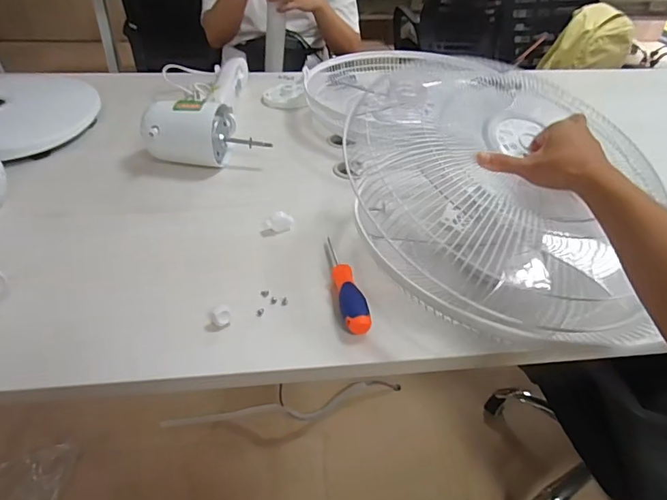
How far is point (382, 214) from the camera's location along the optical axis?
652 mm

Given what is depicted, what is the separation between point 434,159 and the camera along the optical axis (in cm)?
72.4

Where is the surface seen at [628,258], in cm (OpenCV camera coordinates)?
(25.1, 0.7, 38.8)

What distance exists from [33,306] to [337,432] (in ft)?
3.042

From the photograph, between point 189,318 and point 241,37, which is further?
point 241,37

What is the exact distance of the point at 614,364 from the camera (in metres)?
0.743

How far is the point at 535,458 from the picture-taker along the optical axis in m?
1.230

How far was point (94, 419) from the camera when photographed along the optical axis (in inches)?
49.58

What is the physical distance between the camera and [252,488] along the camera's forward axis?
114.7 centimetres

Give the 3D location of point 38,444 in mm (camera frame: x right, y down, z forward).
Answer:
(-825, 544, 1273)

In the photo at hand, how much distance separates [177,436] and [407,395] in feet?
2.224

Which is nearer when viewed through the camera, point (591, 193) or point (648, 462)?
point (591, 193)

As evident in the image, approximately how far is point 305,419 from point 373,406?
20.8cm

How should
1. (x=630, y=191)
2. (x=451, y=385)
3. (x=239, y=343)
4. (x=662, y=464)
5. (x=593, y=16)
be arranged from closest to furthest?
1. (x=630, y=191)
2. (x=239, y=343)
3. (x=662, y=464)
4. (x=451, y=385)
5. (x=593, y=16)

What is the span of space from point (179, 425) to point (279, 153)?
86.9 centimetres

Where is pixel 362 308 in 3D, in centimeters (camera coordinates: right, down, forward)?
(3.4, 7.0, 54.1)

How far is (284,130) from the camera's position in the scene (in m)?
0.992

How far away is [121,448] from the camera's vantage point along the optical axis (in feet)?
4.041

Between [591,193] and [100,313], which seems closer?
[591,193]

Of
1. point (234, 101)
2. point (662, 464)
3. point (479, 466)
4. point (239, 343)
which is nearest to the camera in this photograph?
point (239, 343)

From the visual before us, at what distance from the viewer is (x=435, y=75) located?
3.573 ft

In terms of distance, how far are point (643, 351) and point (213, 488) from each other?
1075 mm

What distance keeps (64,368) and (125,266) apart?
0.155 m
